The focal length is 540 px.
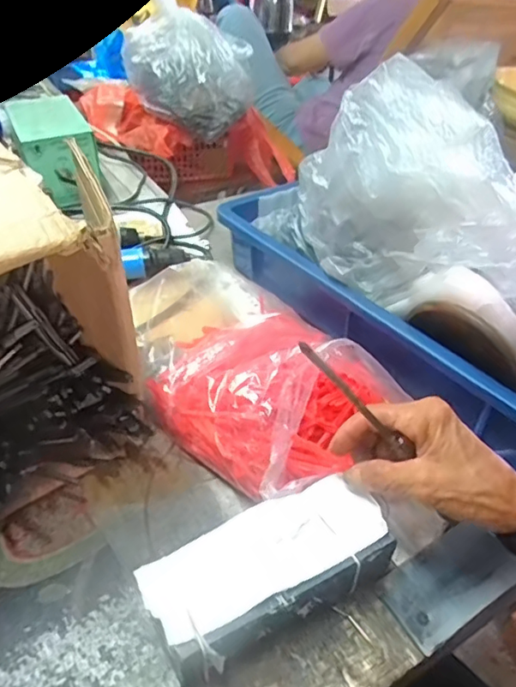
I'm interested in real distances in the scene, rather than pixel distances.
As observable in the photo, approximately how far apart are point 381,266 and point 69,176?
444 millimetres

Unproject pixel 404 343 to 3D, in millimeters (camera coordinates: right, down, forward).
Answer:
(122, 0, 453)

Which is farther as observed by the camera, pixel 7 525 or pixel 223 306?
pixel 223 306

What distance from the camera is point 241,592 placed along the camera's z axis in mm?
319

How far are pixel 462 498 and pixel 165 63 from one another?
809 millimetres

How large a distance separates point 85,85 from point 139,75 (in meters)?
0.11

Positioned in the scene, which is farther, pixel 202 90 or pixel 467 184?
pixel 202 90

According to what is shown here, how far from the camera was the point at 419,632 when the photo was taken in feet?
1.13

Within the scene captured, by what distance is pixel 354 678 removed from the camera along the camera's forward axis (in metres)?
0.33

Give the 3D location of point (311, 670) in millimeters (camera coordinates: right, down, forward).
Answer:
(32, 198, 330)

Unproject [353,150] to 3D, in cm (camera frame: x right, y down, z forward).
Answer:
(7.8, -15.7, 44.0)

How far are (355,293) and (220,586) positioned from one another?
0.895 ft

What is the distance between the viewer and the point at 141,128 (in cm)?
91.0

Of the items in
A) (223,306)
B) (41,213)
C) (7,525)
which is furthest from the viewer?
(223,306)

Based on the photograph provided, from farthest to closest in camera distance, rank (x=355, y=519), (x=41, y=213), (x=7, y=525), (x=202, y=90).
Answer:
(x=202, y=90) → (x=7, y=525) → (x=355, y=519) → (x=41, y=213)

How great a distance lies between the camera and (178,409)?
1.452ft

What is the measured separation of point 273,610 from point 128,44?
90.8cm

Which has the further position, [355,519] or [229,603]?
[355,519]

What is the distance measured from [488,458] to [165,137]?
2.493 feet

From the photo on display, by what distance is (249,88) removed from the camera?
3.069 ft

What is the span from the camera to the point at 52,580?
1.203 feet

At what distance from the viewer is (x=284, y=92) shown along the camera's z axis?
1.43m

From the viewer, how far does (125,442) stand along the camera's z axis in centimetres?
44.6
